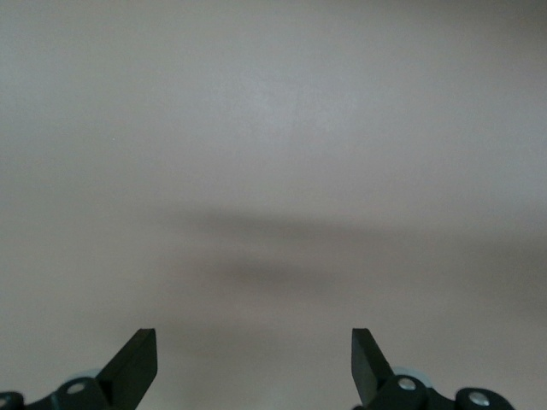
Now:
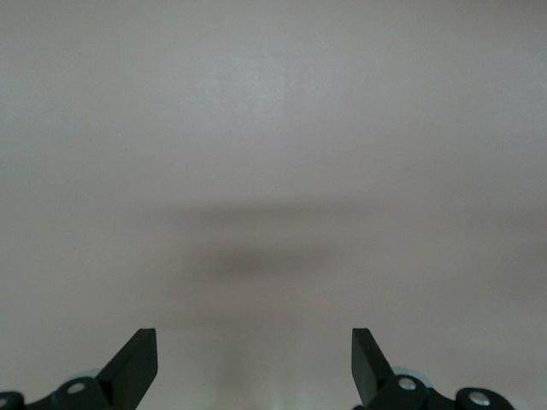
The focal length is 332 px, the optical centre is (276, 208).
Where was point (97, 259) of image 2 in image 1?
[71, 264]
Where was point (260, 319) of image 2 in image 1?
[232, 356]
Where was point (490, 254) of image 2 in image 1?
[494, 328]
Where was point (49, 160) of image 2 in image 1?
[39, 154]
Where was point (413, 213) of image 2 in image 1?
[414, 270]
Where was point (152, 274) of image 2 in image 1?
[125, 289]
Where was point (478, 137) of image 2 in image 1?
[496, 198]
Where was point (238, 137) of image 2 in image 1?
[237, 160]
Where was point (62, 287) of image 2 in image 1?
[30, 288]
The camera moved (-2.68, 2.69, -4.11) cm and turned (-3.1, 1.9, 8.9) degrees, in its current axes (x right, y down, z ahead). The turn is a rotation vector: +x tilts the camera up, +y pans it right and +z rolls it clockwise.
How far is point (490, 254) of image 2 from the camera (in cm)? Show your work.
In image 1: (494, 328)
Lens distortion: small
Corrected for the turn = (494, 328) rotated by (3.1, -1.9, -8.9) degrees = (489, 273)
Shift in y = 273 - 254 = 19 px
Pixels from centre = 273 - 208 = 65 px
Depth = (focal length * move down - pixels from centre * move ahead) / shift = (332 * 2.69 - 65 * (-4.11)) / 19 = (893.08 - (-267.15)) / 19 = 1160.23 / 19 = 61.1 cm
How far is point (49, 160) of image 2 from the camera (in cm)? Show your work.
In image 1: (39, 154)
Lens distortion: small
Corrected for the turn = (39, 154) rotated by (3.1, -1.9, -8.9) degrees = (13, 173)
Shift in x = 13 - 49 = -36 px
Pixels from centre = 13 - 276 = -263 px
Depth = (focal length * move right - pixels from centre * move ahead) / shift = (332 * (-2.68) - (-263) * (-4.11)) / (-36) = (-889.76 - 1080.93) / (-36) = -1970.69 / (-36) = 54.7 cm
